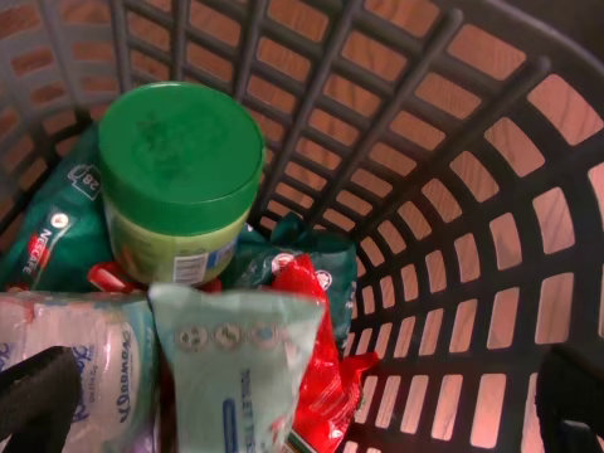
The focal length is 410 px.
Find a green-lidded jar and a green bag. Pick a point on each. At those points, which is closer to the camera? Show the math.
Green-lidded jar: at (180, 137), depth: about 15.7 cm
Green bag: at (262, 257), depth: about 21.6 cm
Depths: 15.7 < 21.6
Closer: green-lidded jar
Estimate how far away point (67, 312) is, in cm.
13.3
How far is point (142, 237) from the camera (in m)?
0.160
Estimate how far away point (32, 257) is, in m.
0.201
